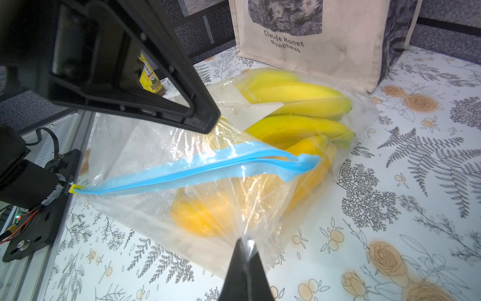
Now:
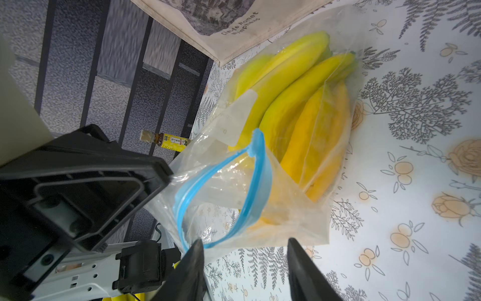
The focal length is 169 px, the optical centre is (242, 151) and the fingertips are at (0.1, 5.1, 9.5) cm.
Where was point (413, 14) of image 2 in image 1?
[391, 141]
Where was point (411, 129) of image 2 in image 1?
[355, 211]
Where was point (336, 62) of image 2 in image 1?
[343, 131]
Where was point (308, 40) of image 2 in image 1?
[337, 97]
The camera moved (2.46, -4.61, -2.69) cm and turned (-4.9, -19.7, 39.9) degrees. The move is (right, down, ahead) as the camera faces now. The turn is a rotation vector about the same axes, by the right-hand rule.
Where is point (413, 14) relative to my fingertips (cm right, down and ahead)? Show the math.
Same point in image 1: (391, 141)
Lens distortion: small, but non-square pixels can throw off triangulation
Estimated depth ≈ 17.5 cm
Right of the camera ≈ 17.8 cm
Down from the camera ≈ -13.3 cm
Offset = (right, down, depth) - fingertips = (17.8, -13.3, 17.5) - (0.1, 5.1, 9.5) = (17.7, -18.4, 8.0) cm
Between the fingers? no
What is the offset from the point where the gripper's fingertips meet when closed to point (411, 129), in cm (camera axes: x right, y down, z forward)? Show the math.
Same point in image 1: (355, 211)
Lens distortion: small
With the camera's turn undone = (355, 211) rotated by (4.9, 19.7, -39.9) degrees = (480, 72)
Disparity in x = 480 - 411 = 69 px
Pixels from centre = 480 - 242 = 238 px
Depth = (focal length · move right - pixels from centre · move ahead) / disparity = (169 · 2.46 - 238 · (-2.69)) / 69 = (415.74 - (-640.22)) / 69 = 1055.96 / 69 = 15.3 cm
Right of the camera = (x - centre x) · depth / focal length = (411 - 242) · 15.3 / 169 = 15.3 cm
Down from the camera = (y - centre y) · depth / focal length = (129 - 151) · 15.3 / 169 = -2.0 cm
Offset = (right, down, depth) - fingertips = (15.3, -2.0, 15.3) - (0.1, 5.1, 9.5) = (15.2, -7.1, 5.8) cm
Between the fingers? no
